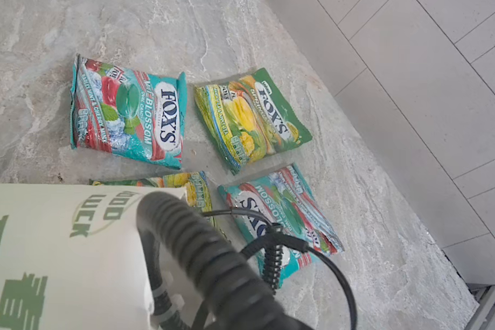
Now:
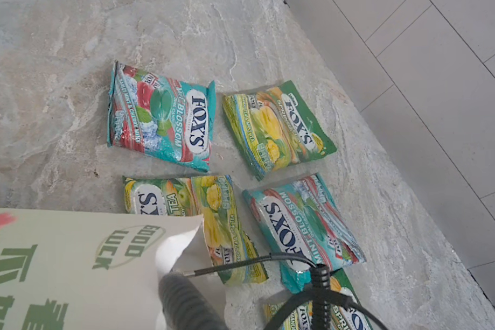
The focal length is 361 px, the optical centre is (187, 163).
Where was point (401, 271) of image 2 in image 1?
[378, 257]
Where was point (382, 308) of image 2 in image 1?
[361, 297]
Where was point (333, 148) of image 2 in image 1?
[308, 136]
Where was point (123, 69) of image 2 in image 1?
[85, 63]
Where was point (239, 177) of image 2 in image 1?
[214, 173]
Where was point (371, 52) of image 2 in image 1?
[344, 35]
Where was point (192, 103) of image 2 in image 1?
[161, 97]
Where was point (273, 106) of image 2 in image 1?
[246, 96]
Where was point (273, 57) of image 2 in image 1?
[245, 44]
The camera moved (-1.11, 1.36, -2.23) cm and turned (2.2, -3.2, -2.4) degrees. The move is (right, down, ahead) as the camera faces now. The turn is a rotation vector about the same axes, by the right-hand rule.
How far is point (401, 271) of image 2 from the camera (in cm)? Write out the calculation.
Same point in image 1: (378, 257)
Lens distortion: small, but non-square pixels can throw off triangulation
Depth ≈ 55.0 cm
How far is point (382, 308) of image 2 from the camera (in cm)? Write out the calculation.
Same point in image 1: (361, 297)
Lens distortion: small, but non-square pixels can throw off triangulation
Depth ≈ 50.6 cm
